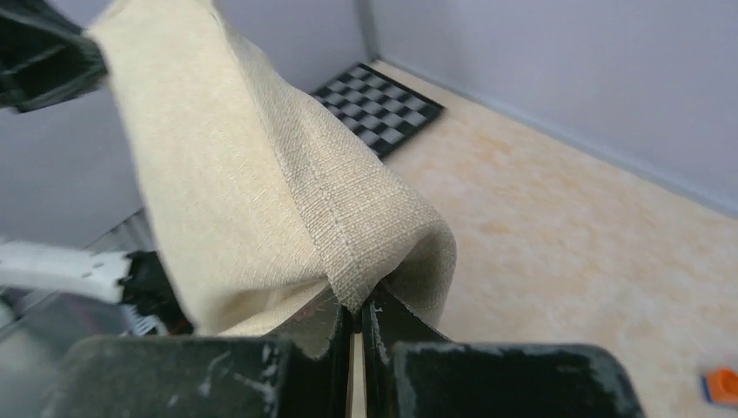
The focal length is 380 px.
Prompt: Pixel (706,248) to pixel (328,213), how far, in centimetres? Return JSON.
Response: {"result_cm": 71.5}

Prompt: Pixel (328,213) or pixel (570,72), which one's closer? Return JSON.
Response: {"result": "pixel (328,213)"}

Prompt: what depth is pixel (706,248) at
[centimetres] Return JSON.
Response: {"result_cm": 57.8}

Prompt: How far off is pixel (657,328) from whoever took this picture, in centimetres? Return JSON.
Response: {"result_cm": 52.7}

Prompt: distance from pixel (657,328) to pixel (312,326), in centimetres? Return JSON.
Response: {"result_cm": 62.9}

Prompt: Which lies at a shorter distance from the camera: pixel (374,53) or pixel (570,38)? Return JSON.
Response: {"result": "pixel (570,38)"}

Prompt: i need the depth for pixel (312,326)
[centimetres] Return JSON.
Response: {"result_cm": 8.0}

